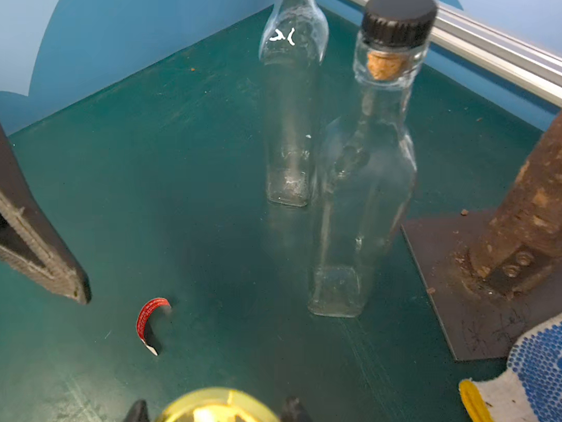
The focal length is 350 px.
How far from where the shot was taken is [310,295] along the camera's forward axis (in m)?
0.383

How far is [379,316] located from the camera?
373 millimetres

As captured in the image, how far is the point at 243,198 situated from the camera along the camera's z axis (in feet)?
1.510

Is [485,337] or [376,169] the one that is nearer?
[376,169]

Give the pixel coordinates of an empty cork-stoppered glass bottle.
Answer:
[292,94]

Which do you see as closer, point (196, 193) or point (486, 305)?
point (486, 305)

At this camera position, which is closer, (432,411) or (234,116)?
(432,411)

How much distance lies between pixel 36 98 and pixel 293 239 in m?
0.519

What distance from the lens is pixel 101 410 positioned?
307 millimetres

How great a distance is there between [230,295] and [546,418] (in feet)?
0.901

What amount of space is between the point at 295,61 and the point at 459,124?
0.312 m

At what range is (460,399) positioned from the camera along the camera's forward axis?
332 millimetres

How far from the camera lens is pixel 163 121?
553 mm

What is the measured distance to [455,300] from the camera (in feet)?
1.240

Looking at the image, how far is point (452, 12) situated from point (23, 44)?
63.9 centimetres

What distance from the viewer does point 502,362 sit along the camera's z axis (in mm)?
350

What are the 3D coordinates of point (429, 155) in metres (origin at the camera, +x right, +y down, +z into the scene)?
(0.181, -0.065, 0.497)

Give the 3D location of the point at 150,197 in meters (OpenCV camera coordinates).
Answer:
(-0.184, -0.019, 0.461)
